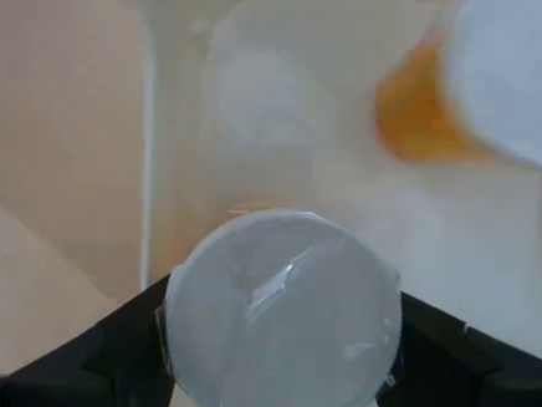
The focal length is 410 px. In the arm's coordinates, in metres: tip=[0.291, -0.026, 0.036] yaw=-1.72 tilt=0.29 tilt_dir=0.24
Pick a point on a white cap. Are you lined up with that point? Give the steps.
White cap: pixel (538, 69)
Going straight down, the gripper lands at: (275, 293)
Gap right in the picture ≈ 0.053 m
Gap up in the picture ≈ 0.052 m
Picture right, in the arm's axes = (cos(yaw), sin(yaw)) = (cos(-1.72), sin(-1.72)) = (-0.149, -0.989)
Picture up, in the arm's axes = (-sin(yaw), cos(yaw)) = (0.989, -0.149)
Move = gap right × picture right + gap up × picture up = 0.053 × (-0.149, -0.989) + 0.052 × (0.989, -0.149) = (0.044, -0.060) m
New position = tip + move = (0.291, -0.026) + (0.044, -0.060) = (0.335, -0.086) m
Length of the move = √(0.044² + (-0.060)²) = 0.074 m
Lined up (within 0.02 m)? 0.074 ≥ 0.02, so no
